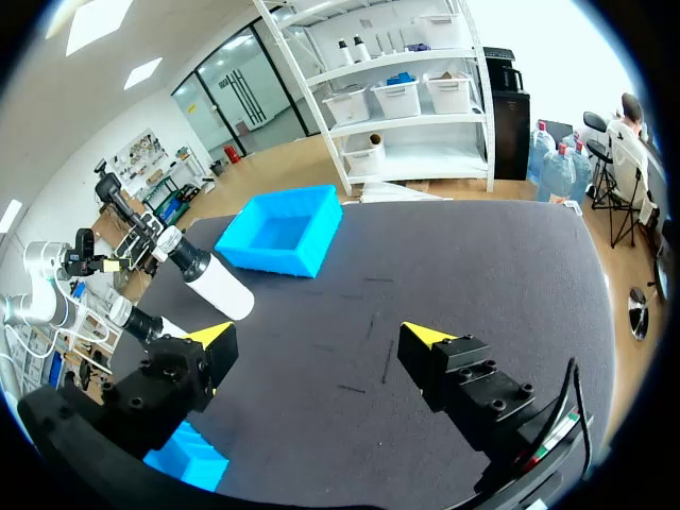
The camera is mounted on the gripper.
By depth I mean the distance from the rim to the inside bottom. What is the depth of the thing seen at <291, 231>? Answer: 67 millimetres
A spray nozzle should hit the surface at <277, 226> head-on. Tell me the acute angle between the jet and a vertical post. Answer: 4 degrees
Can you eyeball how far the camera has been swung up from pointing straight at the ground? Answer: 44 degrees
